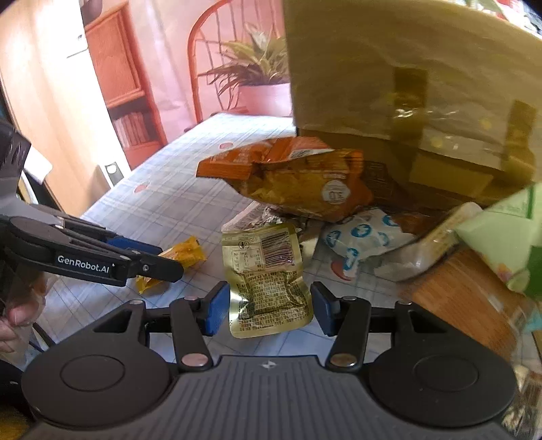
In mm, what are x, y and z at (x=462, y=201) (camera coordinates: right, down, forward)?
(185, -21, 188)

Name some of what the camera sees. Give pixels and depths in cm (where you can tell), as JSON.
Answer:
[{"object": "olive vacuum pouch", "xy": [268, 278]}, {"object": "cardboard box", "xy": [407, 77], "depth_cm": 14.9}]

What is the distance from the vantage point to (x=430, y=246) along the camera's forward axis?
14.0cm

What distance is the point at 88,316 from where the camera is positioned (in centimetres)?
18.7

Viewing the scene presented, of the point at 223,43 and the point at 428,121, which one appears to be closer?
the point at 428,121

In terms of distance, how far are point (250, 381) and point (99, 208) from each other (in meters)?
0.423

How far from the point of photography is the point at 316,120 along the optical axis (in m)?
0.208

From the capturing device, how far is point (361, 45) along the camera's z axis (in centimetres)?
14.9

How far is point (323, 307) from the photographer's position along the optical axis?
102 mm

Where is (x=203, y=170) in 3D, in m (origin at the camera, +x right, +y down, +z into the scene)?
(-0.046, -0.039, 0.176)

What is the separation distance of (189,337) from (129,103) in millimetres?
758

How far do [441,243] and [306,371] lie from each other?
0.138m

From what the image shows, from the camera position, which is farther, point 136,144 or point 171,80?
point 136,144

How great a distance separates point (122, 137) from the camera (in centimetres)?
67.9

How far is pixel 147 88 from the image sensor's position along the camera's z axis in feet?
1.847

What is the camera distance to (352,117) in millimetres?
190

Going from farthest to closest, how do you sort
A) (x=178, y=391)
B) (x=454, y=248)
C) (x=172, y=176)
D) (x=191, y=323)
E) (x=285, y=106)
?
(x=285, y=106) → (x=172, y=176) → (x=454, y=248) → (x=191, y=323) → (x=178, y=391)

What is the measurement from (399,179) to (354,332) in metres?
0.187
